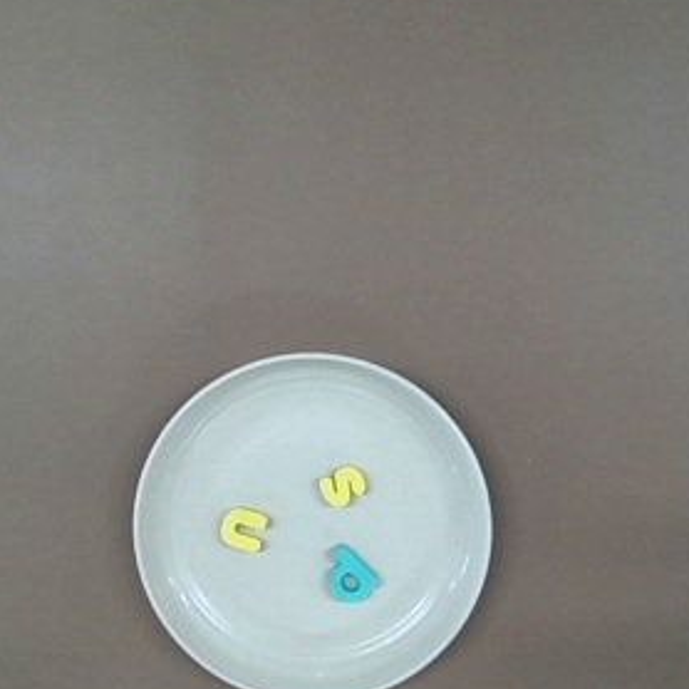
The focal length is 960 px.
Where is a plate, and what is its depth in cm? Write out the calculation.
Position in the image: (313, 514)
Opposite edges: (135, 527), (489, 527)
Size in the image = 489 - 135 = 354 px
Actual size ~ 19.8 cm
Distance from the camera = focal length * actual size / size in the image = 960 * 19.8 / 354 = 53.7 cm
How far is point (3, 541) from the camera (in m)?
0.56
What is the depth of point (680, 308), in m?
0.53
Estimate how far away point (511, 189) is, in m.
0.53
